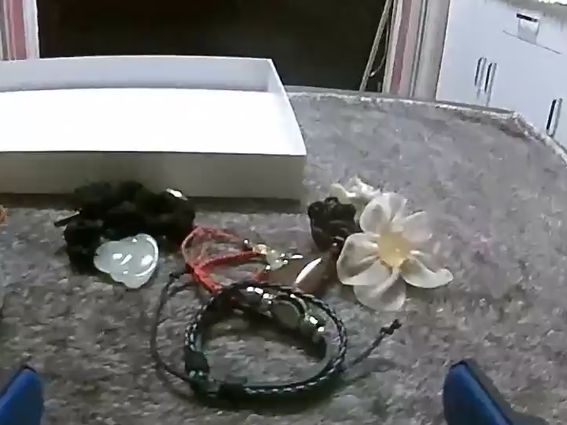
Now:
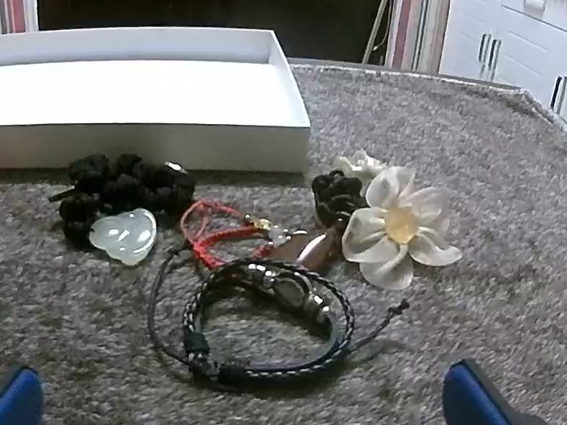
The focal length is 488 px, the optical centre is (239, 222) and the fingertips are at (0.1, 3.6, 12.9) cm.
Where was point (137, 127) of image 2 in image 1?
[138, 155]
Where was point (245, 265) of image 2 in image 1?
[243, 288]
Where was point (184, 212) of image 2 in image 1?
[185, 237]
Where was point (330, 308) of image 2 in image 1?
[324, 328]
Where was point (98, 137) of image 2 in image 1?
[100, 164]
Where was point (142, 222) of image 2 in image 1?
[145, 247]
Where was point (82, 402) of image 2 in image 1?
[87, 417]
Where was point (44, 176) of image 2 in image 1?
[49, 201]
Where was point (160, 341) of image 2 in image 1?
[162, 360]
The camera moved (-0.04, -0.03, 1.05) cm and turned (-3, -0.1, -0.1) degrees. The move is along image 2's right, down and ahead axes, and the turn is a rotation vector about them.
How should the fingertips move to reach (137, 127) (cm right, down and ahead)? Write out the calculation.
Match in image 1: (138, 155)
Lens distortion: small
With the camera's turn undone = (138, 155) rotated by (3, 0.1, 0.1) degrees = (138, 129)
Shift in y = 129 - 127 = 2 px, too small to triangulate
Estimated depth ≈ 28.8 cm
Right of the camera ≈ -6.2 cm
Down from the camera ≈ -5.8 cm
From the fingertips = (right, down, depth) - fingertips = (-6.2, -5.8, 28.8) - (0.1, 3.6, 12.9) = (-6.3, -9.4, 15.9) cm
Would the fingertips close on that exact spot? no
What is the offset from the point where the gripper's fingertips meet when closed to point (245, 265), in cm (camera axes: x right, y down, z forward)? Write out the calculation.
Match in image 1: (243, 288)
Lens distortion: small
With the camera's turn undone = (243, 288) rotated by (3, 0.1, 0.1) degrees = (244, 262)
Shift in y = 262 - 265 = -3 px, too small to triangulate
Estimated depth ≈ 21.8 cm
Right of the camera = (x - centre x) * depth / focal length = (245 - 239) * 21.8 / 488 = 0.3 cm
Down from the camera = (y - centre y) * depth / focal length = (265 - 222) * 21.8 / 488 = 1.9 cm
From the fingertips = (right, down, depth) - fingertips = (0.3, 1.9, 21.8) - (0.1, 3.6, 12.9) = (0.2, -1.7, 8.9) cm
Would the fingertips close on that exact spot? no
